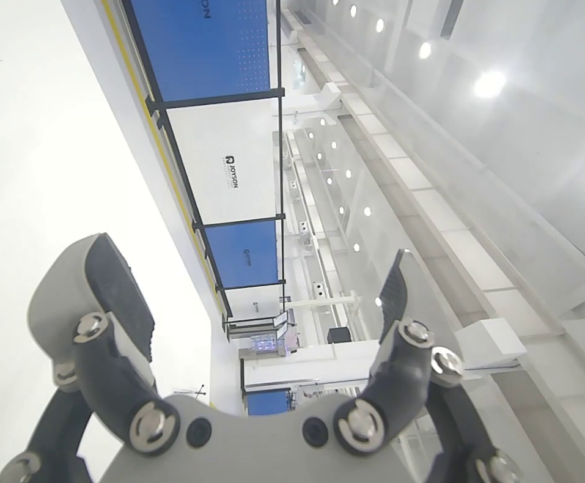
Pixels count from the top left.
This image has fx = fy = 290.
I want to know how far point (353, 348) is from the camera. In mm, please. 4709 mm.
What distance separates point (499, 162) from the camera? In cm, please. Depth: 407 cm.
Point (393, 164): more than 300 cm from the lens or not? yes
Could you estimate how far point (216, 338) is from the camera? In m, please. About 3.62 m.
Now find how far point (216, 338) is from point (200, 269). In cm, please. Around 104 cm, point to point.
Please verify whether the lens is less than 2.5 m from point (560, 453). no
